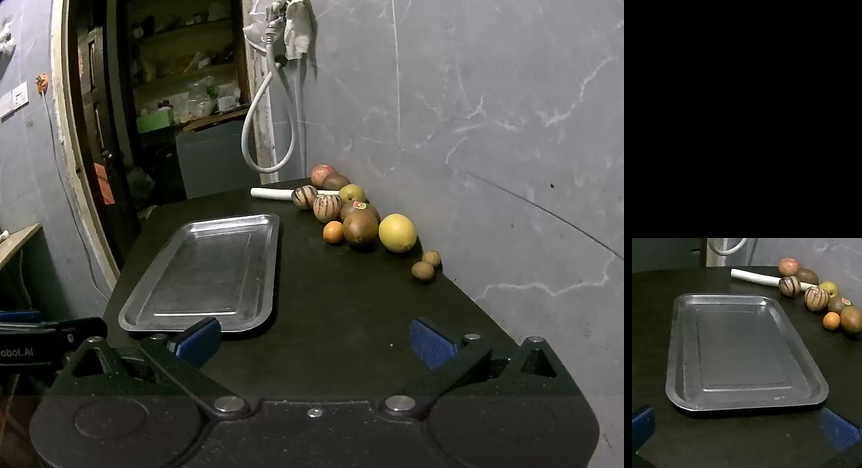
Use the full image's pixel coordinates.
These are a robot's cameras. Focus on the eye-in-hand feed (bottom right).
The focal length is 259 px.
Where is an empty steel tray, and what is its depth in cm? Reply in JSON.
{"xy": [746, 351], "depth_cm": 40.0}
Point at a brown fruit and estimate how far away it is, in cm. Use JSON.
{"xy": [853, 322], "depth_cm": 45.1}
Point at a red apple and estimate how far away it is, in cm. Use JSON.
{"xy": [788, 266], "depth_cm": 67.7}
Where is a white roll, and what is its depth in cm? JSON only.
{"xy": [756, 276], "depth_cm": 62.7}
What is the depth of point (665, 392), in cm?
31.0
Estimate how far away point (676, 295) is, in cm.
54.3
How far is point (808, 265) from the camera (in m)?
0.679
